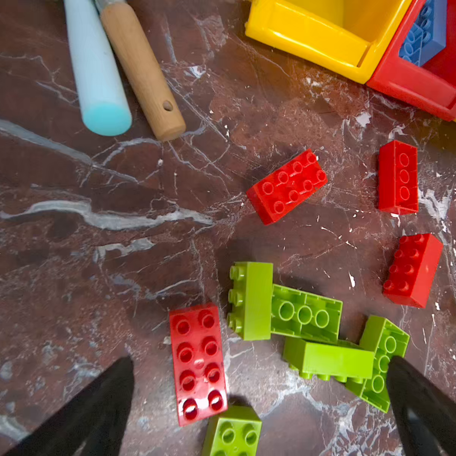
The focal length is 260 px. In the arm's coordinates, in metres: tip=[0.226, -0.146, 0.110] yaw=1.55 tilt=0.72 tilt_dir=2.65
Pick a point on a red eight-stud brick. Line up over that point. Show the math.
Red eight-stud brick: pixel (198, 363)
Going straight down, the gripper lands at: (210, 329)
Offset right in the image ≈ -0.007 m
Offset up in the image ≈ -0.019 m
Image right, in the arm's axes = (cos(yaw), sin(yaw)) = (cos(1.55), sin(1.55)) = (0.021, 1.000)
Image up, in the arm's axes = (-sin(yaw), cos(yaw)) = (-1.000, 0.021)
Move = offset right × image right + offset up × image up = -0.007 × (0.021, 1.000) + (-0.019) × (-1.000, 0.021) = (0.019, -0.007) m
Target = tip + move = (0.226, -0.146) + (0.019, -0.007) = (0.245, -0.153) m
Distance to move = √(0.019² + (-0.007)²) = 0.02025 m
Lined up to begin with (within 0.02 m)? 0.02025 ≥ 0.02, so no
